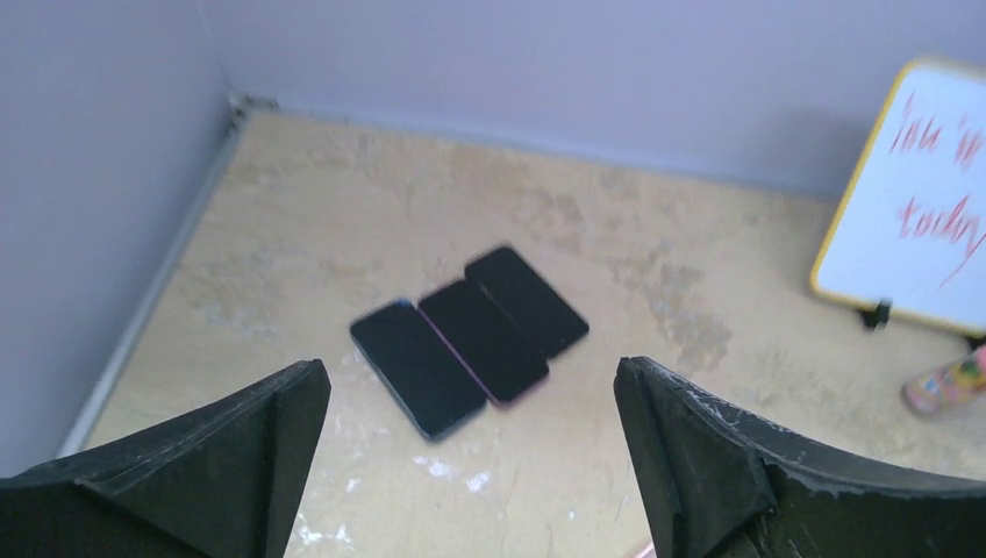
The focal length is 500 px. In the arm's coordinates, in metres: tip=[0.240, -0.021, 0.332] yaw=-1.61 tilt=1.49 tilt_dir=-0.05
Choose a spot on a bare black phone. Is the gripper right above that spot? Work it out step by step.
Bare black phone: at (549, 322)
Going straight down, the gripper lands at: (421, 556)
Offset right in the image ~ 0.114 m
Offset up in the image ~ 0.226 m
Image right, in the arm's axes = (cos(yaw), sin(yaw)) = (cos(-1.61), sin(-1.61)) = (-0.039, -0.999)
Image up, in the arm's axes = (-sin(yaw), cos(yaw)) = (0.999, -0.039)
Move = offset right * image right + offset up * image up = 0.114 * (-0.039, -0.999) + 0.226 * (0.999, -0.039) = (0.221, -0.123) m
Target = tip + move = (0.240, -0.021) + (0.221, -0.123) = (0.461, -0.144) m
Length of the move = sqrt(0.221**2 + (-0.123)**2) = 0.253 m
Lined up (within 0.02 m)? 0.253 >= 0.02, so no
